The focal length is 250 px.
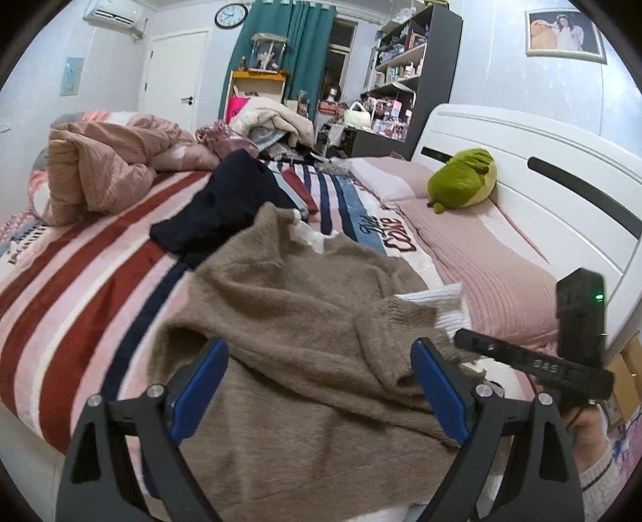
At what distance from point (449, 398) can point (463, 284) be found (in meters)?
0.446

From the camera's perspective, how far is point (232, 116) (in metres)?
2.170

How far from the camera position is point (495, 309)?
359mm

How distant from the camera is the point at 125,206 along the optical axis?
0.504 meters

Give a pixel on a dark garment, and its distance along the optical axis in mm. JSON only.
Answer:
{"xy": [224, 204], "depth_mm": 364}

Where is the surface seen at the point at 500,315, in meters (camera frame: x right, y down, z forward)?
(0.322, 0.078, 0.347)

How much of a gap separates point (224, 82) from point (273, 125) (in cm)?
148.3

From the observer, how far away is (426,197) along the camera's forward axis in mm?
892

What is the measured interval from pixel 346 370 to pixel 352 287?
8.45 inches

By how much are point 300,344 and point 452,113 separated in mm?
1467

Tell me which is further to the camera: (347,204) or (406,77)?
(406,77)

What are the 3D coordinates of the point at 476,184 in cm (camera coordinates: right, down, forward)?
(51.2, -28.4, 65.1)

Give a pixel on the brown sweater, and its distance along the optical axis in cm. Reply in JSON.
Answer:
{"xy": [304, 313], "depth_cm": 28.5}

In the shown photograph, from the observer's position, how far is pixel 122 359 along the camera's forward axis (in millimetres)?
211

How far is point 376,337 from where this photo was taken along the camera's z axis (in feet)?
0.789

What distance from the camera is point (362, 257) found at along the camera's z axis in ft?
1.621

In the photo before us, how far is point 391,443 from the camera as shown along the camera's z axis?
0.619 feet

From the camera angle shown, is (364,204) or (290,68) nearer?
(364,204)

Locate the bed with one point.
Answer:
[80, 257]

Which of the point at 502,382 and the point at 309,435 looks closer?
the point at 309,435
